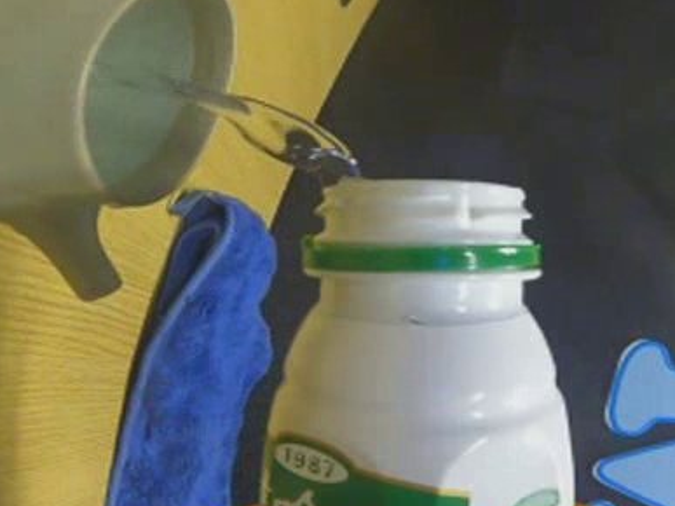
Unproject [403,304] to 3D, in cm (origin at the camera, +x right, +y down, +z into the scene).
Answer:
(1.0, 0.9, 8.4)

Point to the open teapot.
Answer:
(11, 105)

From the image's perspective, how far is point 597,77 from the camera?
17.41 inches

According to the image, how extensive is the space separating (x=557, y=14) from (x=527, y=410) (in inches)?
19.51

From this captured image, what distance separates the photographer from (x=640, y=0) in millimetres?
399

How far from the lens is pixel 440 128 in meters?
0.493

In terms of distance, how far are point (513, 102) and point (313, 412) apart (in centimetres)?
46.7

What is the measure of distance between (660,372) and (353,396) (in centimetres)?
48.5

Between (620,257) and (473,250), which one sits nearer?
(473,250)

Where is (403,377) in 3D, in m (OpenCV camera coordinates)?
(0.010, 0.022, 0.080)

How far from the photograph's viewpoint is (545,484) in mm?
79

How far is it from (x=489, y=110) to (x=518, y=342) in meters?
0.445

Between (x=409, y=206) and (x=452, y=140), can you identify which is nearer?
(x=409, y=206)

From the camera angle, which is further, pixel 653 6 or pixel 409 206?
pixel 653 6

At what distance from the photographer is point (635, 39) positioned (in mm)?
418

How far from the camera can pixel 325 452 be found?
0.258ft

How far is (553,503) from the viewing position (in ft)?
0.261

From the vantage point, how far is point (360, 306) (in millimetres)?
85

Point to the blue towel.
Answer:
(185, 376)
